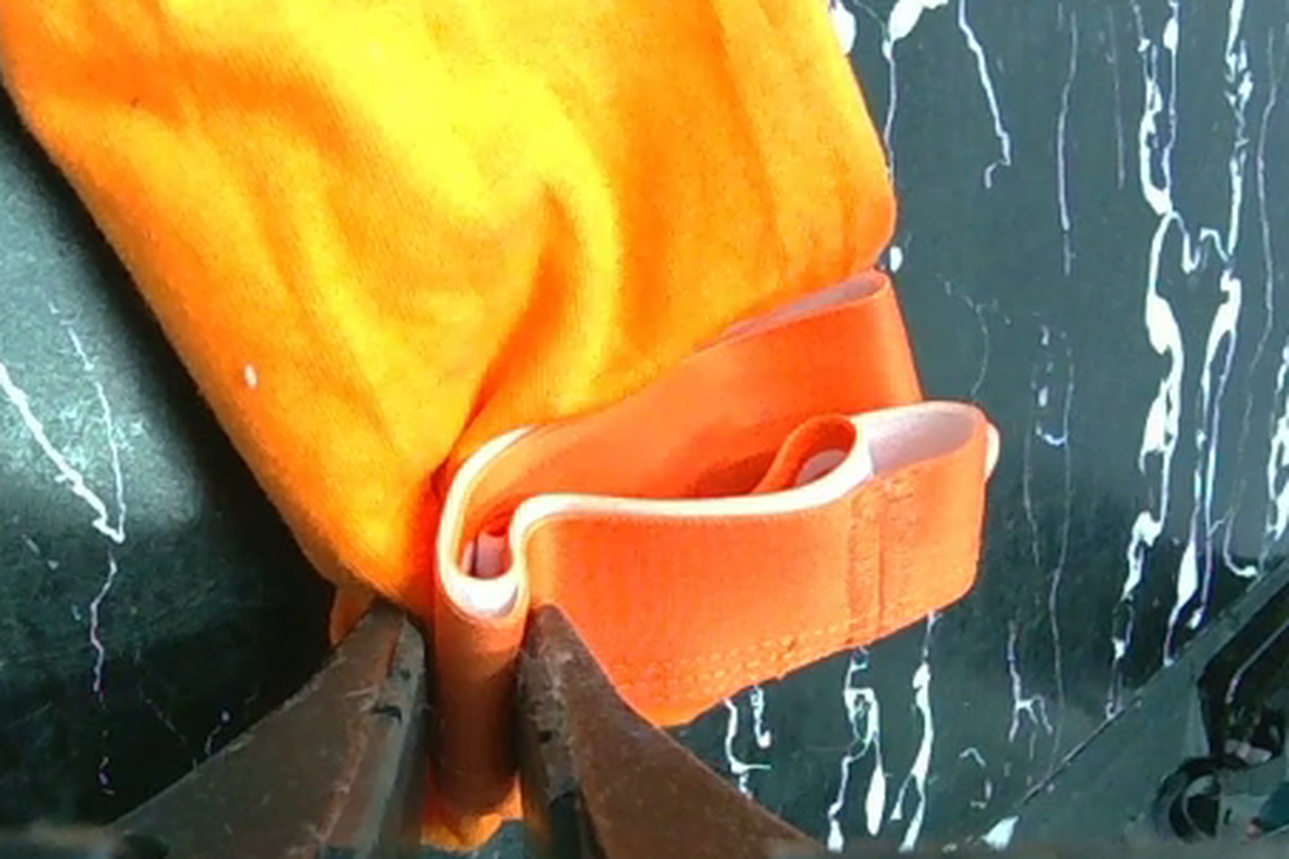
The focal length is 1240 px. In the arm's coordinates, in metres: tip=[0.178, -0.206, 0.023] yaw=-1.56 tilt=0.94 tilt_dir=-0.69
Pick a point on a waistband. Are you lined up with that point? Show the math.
Waistband: pixel (724, 539)
Going straight down, the gripper lands at: (399, 601)
Error right in the picture ≈ 0.018 m
Error up in the picture ≈ 0.012 m
Picture right, in the arm's axes = (cos(yaw), sin(yaw)) = (cos(-1.56), sin(-1.56)) = (0.011, -1.000)
Picture up, in the arm's axes = (-sin(yaw), cos(yaw)) = (1.000, 0.011)
Move = error right × picture right + error up × picture up = 0.018 × (0.011, -1.000) + 0.012 × (1.000, 0.011) = (0.012, -0.018) m
Target = tip + move = (0.178, -0.206) + (0.012, -0.018) = (0.190, -0.224) m
Length of the move = √(0.012² + (-0.018)²) = 0.022 m
Lined up (within 0.02 m)? 0.022 ≥ 0.02, so no
